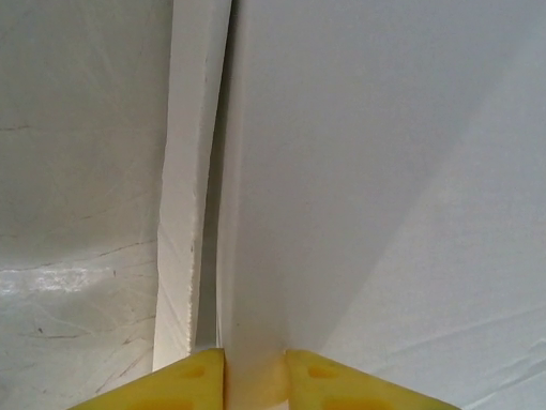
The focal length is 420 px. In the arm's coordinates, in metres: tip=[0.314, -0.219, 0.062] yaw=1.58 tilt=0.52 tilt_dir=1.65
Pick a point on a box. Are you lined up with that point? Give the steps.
Box: at (398, 170)
Spot straight below the gripper: (226, 334)
Error right in the picture ≈ 0.067 m
Error up in the picture ≈ 0.027 m
Picture right, in the arm's axes = (cos(yaw), sin(yaw)) = (cos(1.58), sin(1.58)) = (-0.009, 1.000)
Picture up, in the arm's axes = (-sin(yaw), cos(yaw)) = (-1.000, -0.009)
Move = error right × picture right + error up × picture up = 0.067 × (-0.009, 1.000) + 0.027 × (-1.000, -0.009) = (-0.028, 0.067) m
Target = tip + move = (0.314, -0.219) + (-0.028, 0.067) = (0.286, -0.152) m
Length of the move = √((-0.028)² + 0.067²) = 0.073 m
Lined up (within 0.02 m)? 0.073 ≥ 0.02, so no
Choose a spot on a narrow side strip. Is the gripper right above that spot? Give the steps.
Narrow side strip: at (190, 170)
Spot straight below the gripper: (226, 334)
Error right in the picture ≈ -0.002 m
Error up in the picture ≈ 0.039 m
Picture right, in the arm's axes = (cos(yaw), sin(yaw)) = (cos(1.58), sin(1.58)) = (-0.009, 1.000)
Picture up, in the arm's axes = (-sin(yaw), cos(yaw)) = (-1.000, -0.009)
Move = error right × picture right + error up × picture up = -0.002 × (-0.009, 1.000) + 0.039 × (-1.000, -0.009) = (-0.039, -0.002) m
Target = tip + move = (0.314, -0.219) + (-0.039, -0.002) = (0.275, -0.221) m
Length of the move = √((-0.039)² + (-0.002)²) = 0.039 m
Lined up (within 0.02 m)? 0.039 ≥ 0.02, so no
